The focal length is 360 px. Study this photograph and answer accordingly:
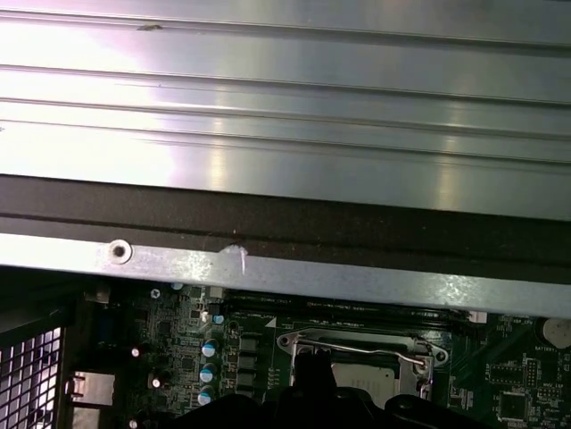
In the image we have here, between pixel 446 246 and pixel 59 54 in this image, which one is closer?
pixel 446 246

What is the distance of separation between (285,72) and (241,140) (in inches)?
2.17

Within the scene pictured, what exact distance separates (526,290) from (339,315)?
155mm

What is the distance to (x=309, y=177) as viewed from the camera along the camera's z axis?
0.248m

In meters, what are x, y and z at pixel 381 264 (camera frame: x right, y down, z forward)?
(0.019, 0.009, 0.068)

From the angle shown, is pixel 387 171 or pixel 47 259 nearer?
pixel 47 259

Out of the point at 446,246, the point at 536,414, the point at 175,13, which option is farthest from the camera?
the point at 175,13

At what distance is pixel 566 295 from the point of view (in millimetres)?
66

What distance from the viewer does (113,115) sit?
0.814ft

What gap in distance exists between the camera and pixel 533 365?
20.9 cm

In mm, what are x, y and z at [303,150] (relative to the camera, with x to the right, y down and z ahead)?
(14, -48, 245)

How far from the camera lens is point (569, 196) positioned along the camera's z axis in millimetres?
221

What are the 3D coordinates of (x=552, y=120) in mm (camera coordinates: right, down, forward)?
(174, -65, 227)

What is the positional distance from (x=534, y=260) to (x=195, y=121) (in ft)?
0.735

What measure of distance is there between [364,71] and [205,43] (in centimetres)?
11.0

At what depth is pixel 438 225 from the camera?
0.067 meters

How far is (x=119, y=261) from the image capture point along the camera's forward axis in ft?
0.231

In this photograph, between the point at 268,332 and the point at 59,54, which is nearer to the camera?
the point at 268,332

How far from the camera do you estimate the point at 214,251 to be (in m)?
0.069

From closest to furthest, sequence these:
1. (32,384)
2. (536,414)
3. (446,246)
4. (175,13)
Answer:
1. (446,246)
2. (32,384)
3. (536,414)
4. (175,13)

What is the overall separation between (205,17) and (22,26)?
0.131 metres

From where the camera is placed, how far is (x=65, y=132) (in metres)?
0.249

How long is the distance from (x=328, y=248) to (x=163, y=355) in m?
0.188
